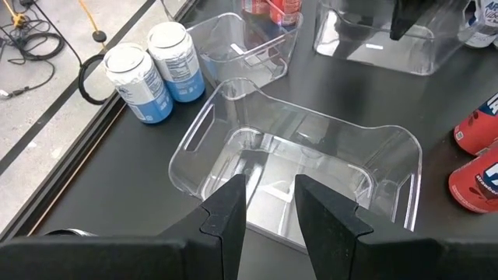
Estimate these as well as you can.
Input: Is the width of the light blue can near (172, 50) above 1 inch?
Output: yes
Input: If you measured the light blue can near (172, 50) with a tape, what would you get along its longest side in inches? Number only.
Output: 5.0
